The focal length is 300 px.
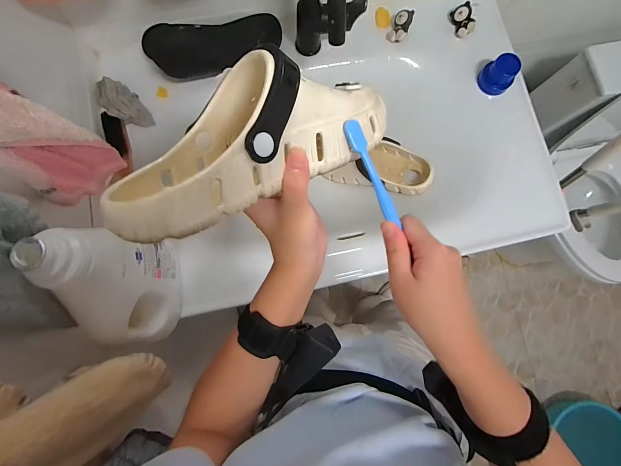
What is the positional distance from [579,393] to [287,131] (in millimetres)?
1748

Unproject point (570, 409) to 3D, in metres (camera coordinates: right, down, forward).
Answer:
(1.082, 0.733, 1.247)

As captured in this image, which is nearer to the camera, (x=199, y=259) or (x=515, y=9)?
(x=199, y=259)

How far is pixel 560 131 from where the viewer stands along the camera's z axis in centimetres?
87.8

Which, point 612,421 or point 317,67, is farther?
point 612,421

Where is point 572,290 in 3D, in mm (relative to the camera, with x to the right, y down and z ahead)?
(1189, 263, 1360)

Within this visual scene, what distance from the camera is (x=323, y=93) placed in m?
0.23

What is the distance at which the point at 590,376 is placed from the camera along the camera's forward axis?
1.33 meters

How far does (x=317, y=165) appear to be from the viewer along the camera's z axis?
0.24 meters

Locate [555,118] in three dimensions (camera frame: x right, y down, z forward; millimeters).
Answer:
(712, -333, 872)

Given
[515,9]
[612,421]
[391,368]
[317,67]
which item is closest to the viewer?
[391,368]

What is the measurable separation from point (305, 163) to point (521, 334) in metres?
1.54

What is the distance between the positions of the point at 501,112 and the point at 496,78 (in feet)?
0.21

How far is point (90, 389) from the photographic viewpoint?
0.920 feet

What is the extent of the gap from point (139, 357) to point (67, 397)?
10.2cm

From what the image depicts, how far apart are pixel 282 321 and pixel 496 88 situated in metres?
0.61

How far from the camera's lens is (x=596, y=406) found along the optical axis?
1.19 meters

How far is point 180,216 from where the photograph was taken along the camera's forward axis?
17.4cm

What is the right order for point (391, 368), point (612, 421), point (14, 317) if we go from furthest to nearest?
point (612, 421), point (391, 368), point (14, 317)

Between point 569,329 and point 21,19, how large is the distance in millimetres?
1947

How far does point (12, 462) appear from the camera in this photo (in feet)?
0.69

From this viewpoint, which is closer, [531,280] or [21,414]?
[21,414]

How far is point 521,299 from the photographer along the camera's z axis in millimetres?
1350
